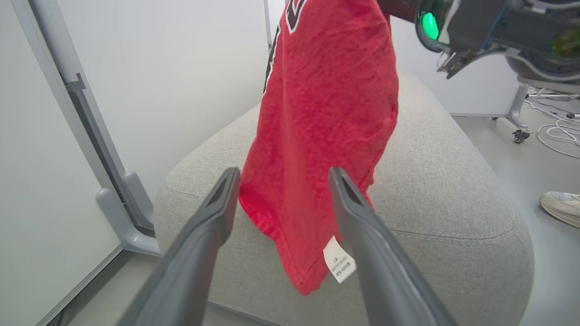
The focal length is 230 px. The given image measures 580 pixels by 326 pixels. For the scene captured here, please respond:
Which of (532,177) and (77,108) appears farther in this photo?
(532,177)

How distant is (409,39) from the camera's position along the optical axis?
1.14 meters

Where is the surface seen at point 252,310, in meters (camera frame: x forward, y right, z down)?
(0.381, -0.061, 0.242)

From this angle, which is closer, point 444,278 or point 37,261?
point 444,278

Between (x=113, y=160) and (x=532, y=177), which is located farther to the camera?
(x=532, y=177)

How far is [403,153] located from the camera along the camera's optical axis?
1.132 feet

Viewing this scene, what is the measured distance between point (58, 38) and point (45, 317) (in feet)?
1.88

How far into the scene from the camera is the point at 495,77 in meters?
1.09

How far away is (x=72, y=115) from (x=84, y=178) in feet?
0.46

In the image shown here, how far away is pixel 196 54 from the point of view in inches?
32.10

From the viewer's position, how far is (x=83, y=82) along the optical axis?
488mm

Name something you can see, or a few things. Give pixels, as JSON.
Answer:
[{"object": "white label", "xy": [339, 259]}]

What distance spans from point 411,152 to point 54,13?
0.71 meters

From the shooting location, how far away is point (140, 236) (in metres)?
0.64

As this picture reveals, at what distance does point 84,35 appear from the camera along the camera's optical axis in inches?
18.83

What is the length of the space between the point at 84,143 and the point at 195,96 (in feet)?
1.31

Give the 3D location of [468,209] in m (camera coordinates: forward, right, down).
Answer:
(0.258, 0.203, 0.053)

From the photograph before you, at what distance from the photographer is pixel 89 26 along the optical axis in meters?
0.48
